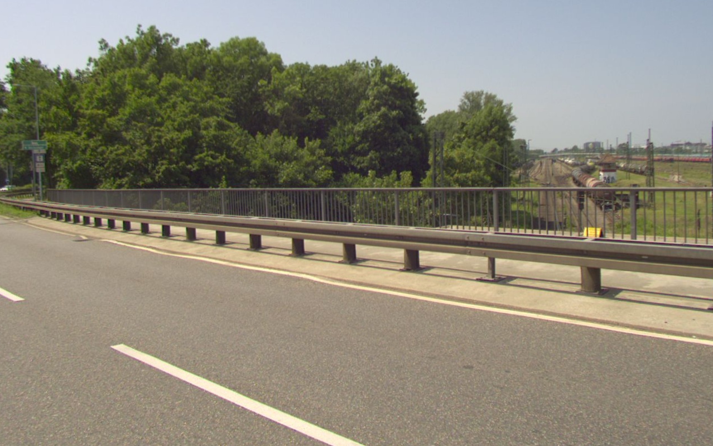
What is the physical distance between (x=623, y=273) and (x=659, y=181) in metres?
2.25

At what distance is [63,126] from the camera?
38894 millimetres

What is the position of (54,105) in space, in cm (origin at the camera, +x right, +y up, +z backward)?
(-2138, 800, -3800)

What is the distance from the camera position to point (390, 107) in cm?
6439

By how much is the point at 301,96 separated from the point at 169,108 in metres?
20.0

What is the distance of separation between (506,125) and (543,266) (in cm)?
7253

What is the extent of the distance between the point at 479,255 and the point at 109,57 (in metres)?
55.6

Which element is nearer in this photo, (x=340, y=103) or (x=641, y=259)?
(x=641, y=259)

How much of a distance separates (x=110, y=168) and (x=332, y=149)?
1355 inches

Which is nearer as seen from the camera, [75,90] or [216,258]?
[216,258]

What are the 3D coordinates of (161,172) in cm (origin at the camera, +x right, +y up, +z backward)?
(-1133, 286, -3166)

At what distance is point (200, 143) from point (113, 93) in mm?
7638

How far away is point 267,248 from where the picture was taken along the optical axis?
10654 millimetres

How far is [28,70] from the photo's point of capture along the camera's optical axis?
50707 mm

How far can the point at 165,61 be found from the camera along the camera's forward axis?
56.4 meters

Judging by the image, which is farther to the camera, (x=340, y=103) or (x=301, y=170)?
(x=340, y=103)

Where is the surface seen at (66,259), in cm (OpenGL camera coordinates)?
(-544, -67, -1027)

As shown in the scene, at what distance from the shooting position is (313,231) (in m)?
9.47

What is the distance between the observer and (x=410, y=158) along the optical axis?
207 feet

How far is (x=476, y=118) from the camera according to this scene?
259 feet

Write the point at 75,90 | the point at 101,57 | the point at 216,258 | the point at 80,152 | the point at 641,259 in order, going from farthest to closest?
1. the point at 101,57
2. the point at 75,90
3. the point at 80,152
4. the point at 216,258
5. the point at 641,259

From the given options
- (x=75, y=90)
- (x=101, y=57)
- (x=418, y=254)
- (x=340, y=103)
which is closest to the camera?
(x=418, y=254)

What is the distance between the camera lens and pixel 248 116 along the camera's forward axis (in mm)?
66632
